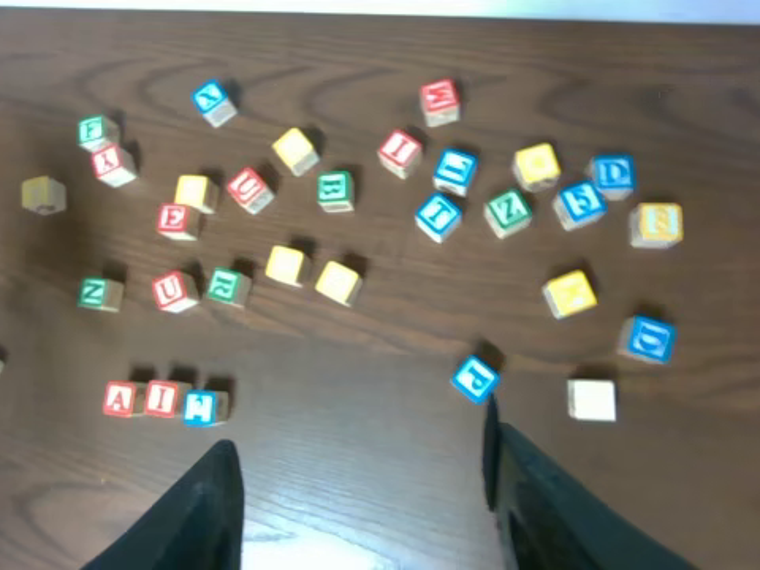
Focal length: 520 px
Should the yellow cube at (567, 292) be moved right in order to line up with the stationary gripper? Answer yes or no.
no
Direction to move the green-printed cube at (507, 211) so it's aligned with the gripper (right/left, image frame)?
left
